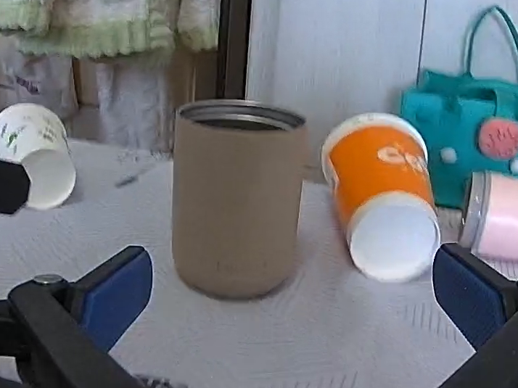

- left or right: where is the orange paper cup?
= right
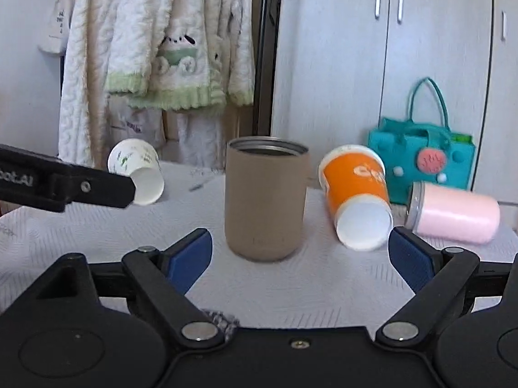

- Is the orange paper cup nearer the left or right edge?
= right
